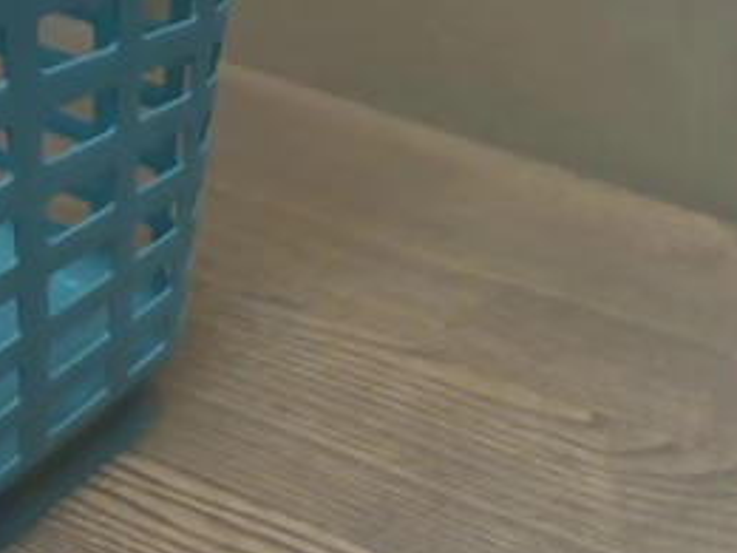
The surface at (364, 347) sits 425 mm from the camera.
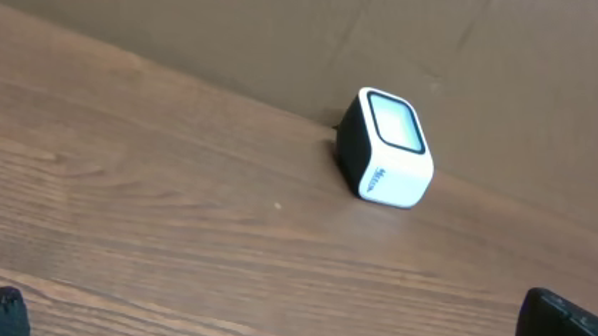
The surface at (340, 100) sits 655 mm from the camera.
